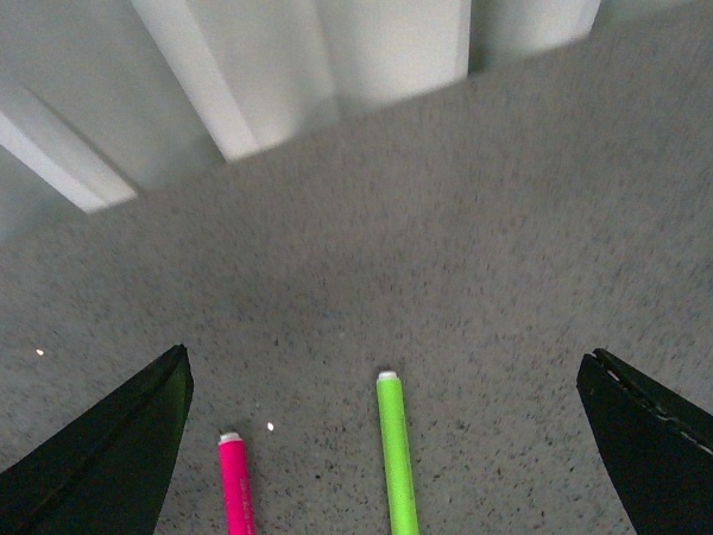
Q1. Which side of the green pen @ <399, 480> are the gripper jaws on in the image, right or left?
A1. left

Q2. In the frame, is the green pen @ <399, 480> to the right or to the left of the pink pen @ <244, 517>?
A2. right

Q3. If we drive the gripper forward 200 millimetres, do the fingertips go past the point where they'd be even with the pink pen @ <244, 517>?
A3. yes

